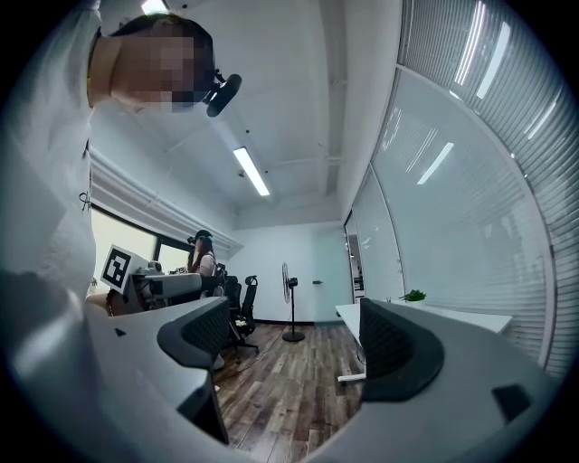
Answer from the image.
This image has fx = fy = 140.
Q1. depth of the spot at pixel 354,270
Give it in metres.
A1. 2.976

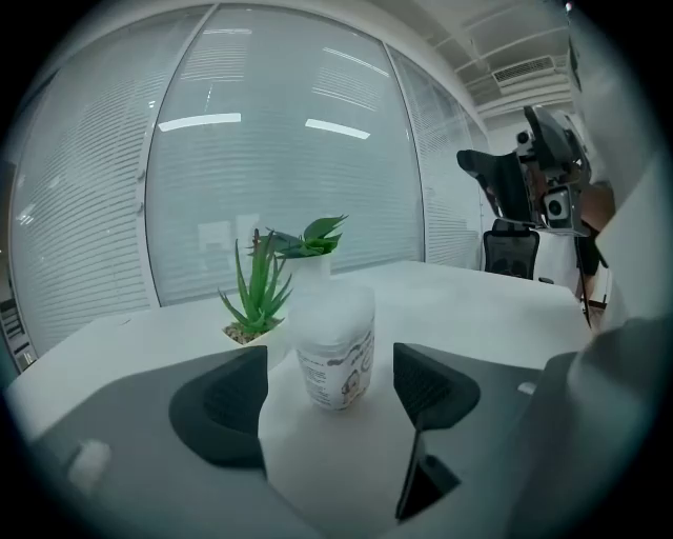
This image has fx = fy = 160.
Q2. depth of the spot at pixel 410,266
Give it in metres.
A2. 0.562

